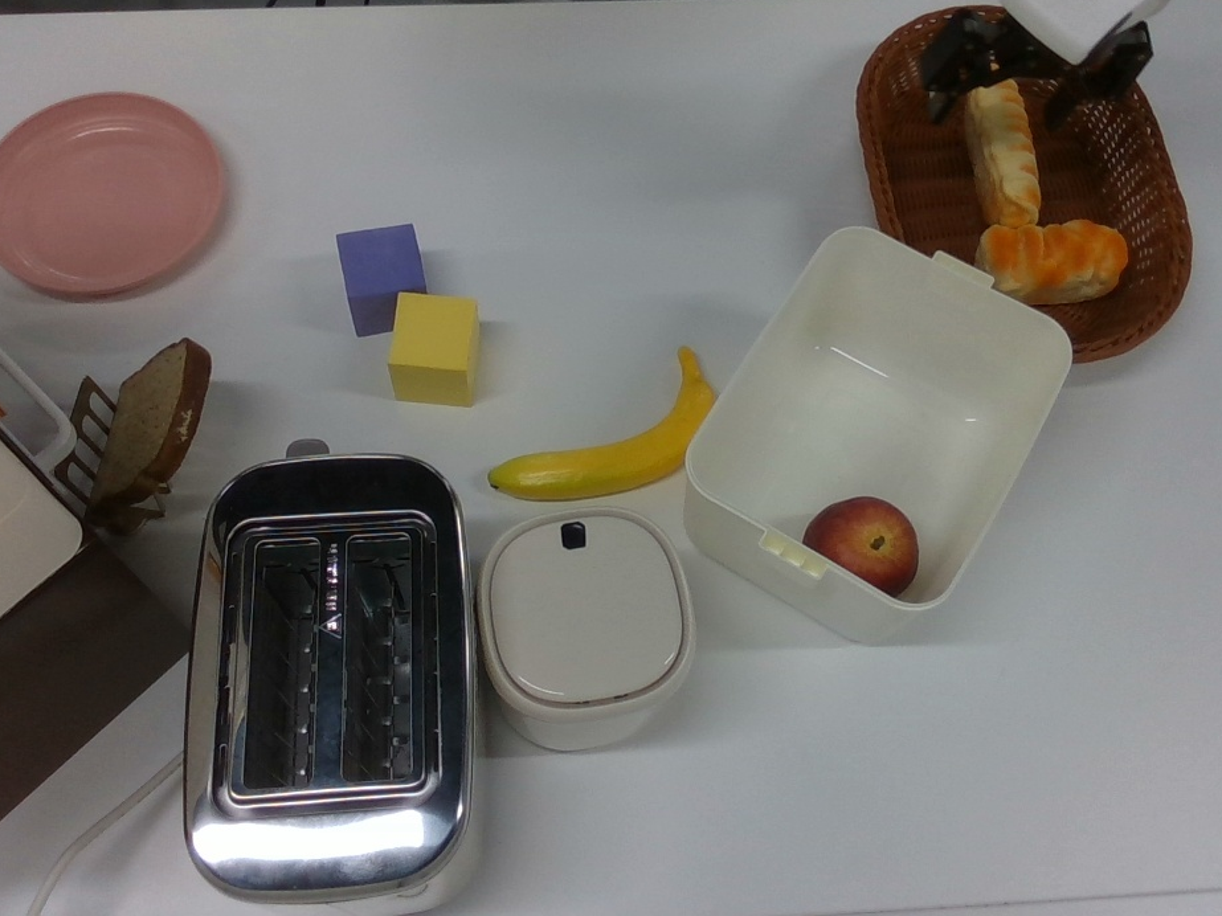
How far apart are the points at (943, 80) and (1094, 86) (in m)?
0.12
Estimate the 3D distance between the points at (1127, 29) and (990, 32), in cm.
8.6
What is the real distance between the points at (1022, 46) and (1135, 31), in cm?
8.4
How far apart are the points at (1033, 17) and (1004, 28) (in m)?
0.11
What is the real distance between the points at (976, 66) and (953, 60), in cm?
2.8
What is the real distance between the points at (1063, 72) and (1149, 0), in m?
0.12
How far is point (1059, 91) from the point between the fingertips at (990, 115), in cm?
5.1
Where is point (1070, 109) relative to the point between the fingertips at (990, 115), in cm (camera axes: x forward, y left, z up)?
-2.7, -4.9, -0.3
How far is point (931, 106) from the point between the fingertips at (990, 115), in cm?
5.7
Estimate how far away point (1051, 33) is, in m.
0.70
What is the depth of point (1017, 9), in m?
0.71
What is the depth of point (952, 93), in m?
0.85
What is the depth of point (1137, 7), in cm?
70.2
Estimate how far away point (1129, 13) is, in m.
0.70
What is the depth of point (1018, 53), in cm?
81.0
